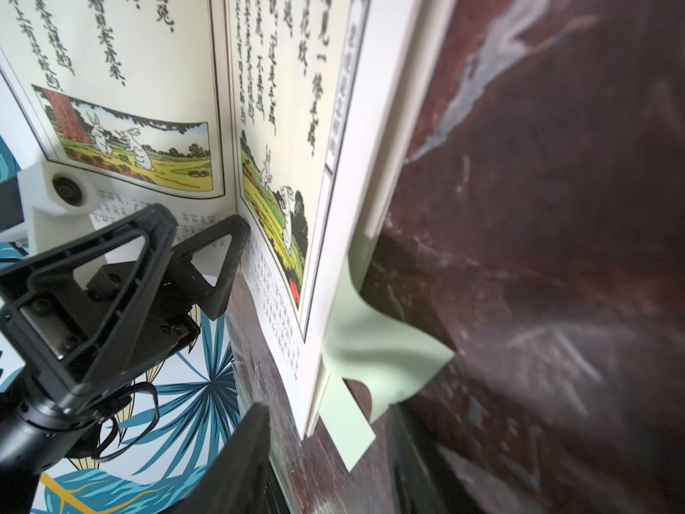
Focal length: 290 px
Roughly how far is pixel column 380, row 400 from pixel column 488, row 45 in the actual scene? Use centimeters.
9.8 centimeters.
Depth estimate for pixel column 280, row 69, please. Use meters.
0.113 meters.
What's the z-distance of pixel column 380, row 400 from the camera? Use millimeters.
104 millimeters.
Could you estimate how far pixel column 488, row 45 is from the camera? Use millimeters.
50 millimeters.
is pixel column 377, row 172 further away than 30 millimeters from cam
Yes.
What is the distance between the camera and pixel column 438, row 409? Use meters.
0.081 meters.
